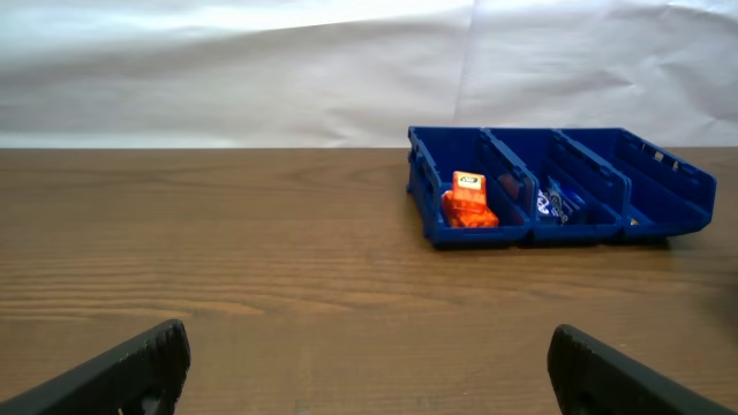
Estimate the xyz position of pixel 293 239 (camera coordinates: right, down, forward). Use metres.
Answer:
(-0.072, 0.033, 0.402)

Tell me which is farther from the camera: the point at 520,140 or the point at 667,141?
the point at 667,141

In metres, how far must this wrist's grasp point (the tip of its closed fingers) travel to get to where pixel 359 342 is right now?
0.207

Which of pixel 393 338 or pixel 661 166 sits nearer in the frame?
pixel 393 338

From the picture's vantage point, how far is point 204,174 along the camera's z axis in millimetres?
519

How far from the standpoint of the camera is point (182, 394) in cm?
25.0

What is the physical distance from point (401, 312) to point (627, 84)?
562 mm

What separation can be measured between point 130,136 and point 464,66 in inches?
20.60

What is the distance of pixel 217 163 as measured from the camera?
1.804ft

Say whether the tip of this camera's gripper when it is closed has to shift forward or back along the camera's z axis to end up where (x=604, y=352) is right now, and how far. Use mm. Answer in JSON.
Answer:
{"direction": "back", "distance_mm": 21}

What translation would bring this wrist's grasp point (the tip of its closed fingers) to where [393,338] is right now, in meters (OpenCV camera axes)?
(0.026, 0.067, 0.200)

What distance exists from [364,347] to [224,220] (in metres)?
0.229

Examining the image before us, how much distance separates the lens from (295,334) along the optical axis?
29.5cm

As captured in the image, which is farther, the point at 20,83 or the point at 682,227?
the point at 20,83

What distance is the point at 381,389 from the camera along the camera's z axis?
25.9 centimetres

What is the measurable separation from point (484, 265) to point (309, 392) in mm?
212

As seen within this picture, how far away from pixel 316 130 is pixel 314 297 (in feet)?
1.099

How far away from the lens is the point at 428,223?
39.8 cm

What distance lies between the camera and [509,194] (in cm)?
40.2

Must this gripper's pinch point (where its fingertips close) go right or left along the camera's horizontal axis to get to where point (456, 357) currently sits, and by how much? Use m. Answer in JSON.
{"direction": "right", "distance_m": 0.072}

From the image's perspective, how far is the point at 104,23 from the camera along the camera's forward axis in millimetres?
509

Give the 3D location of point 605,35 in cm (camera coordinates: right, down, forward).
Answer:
(36.5, -25.8, 55.0)

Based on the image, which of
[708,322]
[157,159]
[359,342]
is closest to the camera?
[359,342]

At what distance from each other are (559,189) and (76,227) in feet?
1.802

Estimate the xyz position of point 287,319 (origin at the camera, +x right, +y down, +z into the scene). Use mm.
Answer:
(-60, 92, 308)

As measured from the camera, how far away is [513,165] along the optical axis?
0.391 m

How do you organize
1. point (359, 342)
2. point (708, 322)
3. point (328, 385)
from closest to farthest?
point (328, 385) < point (359, 342) < point (708, 322)
